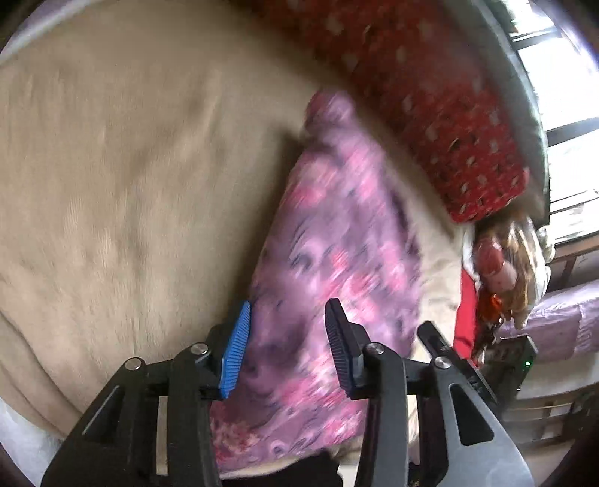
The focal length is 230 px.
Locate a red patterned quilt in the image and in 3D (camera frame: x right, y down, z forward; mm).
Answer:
[442, 94], at (305, -307, 311)

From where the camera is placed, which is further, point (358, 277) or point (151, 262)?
point (358, 277)

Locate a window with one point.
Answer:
(568, 123)

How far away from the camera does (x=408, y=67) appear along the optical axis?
0.299 meters

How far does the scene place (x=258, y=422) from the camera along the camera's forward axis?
0.124 metres

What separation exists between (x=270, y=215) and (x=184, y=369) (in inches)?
6.16

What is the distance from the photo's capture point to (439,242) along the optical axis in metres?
0.450

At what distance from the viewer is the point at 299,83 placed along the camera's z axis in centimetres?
27.0

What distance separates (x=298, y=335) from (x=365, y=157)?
0.184 metres

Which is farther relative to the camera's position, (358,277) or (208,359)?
(358,277)

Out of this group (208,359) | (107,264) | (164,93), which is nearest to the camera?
(208,359)

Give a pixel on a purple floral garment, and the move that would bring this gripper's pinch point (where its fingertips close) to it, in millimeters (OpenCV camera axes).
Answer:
(329, 239), offset (30, -40, 44)

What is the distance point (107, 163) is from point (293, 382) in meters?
0.213

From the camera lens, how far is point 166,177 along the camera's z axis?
0.519 feet

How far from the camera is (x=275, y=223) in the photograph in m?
0.173

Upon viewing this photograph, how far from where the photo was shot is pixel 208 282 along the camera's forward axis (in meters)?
0.166

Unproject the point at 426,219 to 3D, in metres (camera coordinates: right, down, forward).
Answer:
(0.284, -0.057, 0.421)

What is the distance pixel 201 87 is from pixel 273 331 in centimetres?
23.7

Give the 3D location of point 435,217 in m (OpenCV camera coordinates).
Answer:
(0.333, -0.067, 0.454)

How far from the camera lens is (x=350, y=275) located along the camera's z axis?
18.5 cm

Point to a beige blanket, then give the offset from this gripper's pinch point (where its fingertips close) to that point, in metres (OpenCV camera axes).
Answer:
[123,179], offset (-0.127, -0.086, 0.007)
